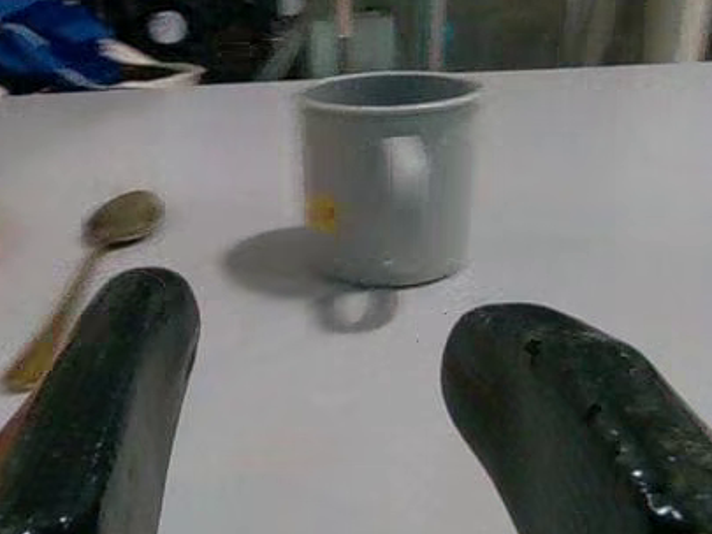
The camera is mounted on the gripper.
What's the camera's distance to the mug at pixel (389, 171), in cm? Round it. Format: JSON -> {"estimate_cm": 28}
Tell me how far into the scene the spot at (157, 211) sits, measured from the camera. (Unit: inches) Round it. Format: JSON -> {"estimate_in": 15}
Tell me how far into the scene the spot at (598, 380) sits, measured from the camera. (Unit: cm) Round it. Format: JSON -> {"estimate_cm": 7}
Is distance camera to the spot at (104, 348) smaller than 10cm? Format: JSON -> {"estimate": true}
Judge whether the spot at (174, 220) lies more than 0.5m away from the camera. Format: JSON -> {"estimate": false}
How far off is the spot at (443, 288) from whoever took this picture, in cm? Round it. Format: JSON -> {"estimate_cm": 30}
